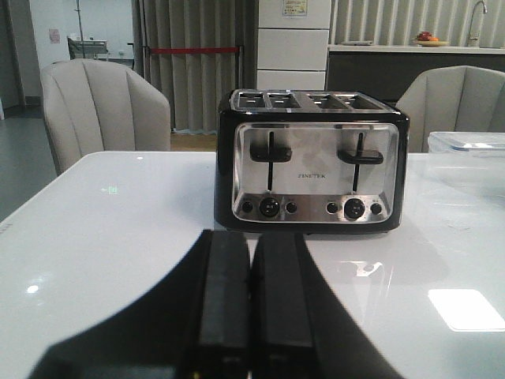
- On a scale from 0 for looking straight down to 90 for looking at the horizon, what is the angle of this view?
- about 68°
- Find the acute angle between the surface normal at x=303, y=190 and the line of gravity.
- about 87°
